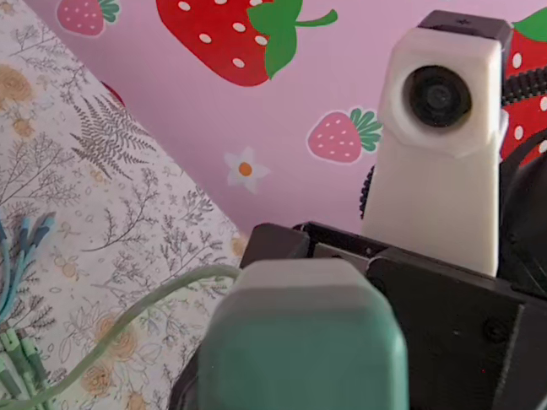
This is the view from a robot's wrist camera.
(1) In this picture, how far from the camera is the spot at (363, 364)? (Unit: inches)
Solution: 3.0in.
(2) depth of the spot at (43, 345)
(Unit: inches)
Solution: 17.6in.
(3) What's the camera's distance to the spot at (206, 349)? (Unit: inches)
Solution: 3.1in.
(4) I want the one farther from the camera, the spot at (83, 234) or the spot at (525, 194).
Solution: The spot at (83, 234).
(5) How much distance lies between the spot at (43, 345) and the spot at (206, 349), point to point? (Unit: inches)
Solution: 16.1in.
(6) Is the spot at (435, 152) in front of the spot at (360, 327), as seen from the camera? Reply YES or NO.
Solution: NO.
